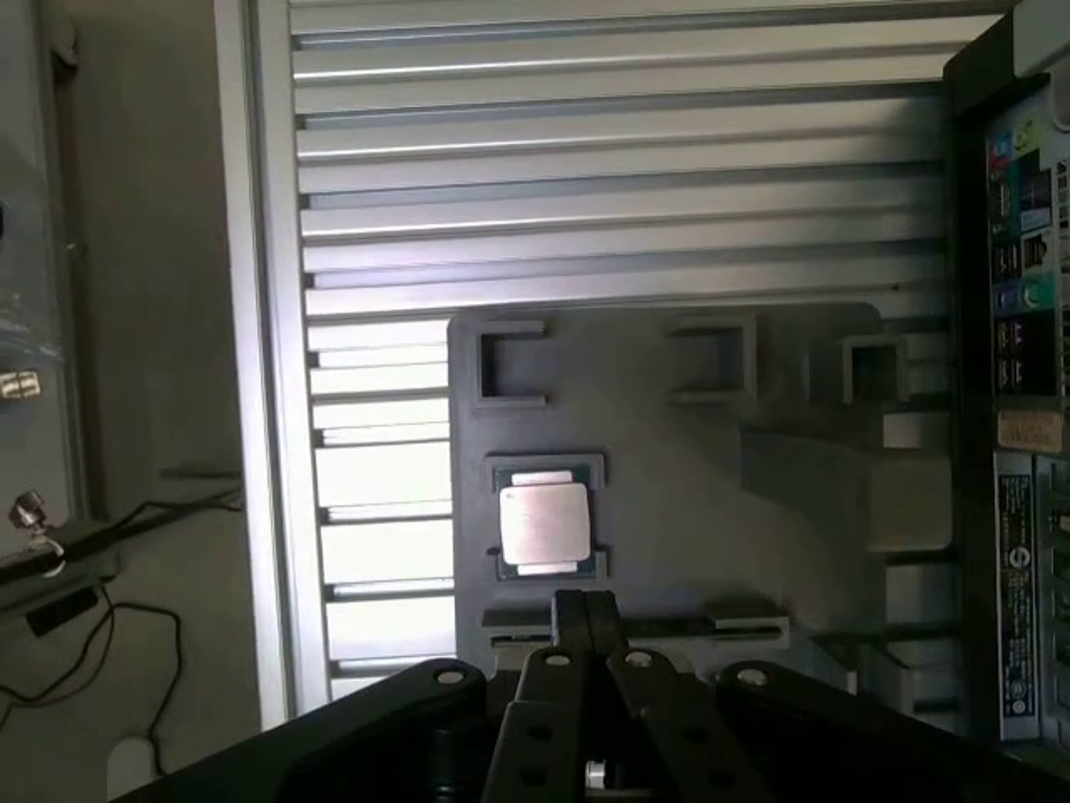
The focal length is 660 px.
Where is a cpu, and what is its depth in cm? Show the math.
Position in the image: (545, 524)
Edges: (543, 470), (547, 572)
Span in pixels = √((547 - 543)² + (572 - 470)²) = 102 px
True span ≈ 4.7 cm
Distance from the camera = focal length · true span / span in pixels = 660 · 4.7 / 102 = 30.4 cm
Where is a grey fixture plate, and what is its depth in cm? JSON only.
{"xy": [784, 502], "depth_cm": 26.0}
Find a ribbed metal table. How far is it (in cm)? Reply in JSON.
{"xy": [602, 184], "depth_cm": 32.3}
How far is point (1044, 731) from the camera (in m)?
0.31
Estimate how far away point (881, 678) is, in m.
0.30
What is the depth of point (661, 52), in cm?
32.2
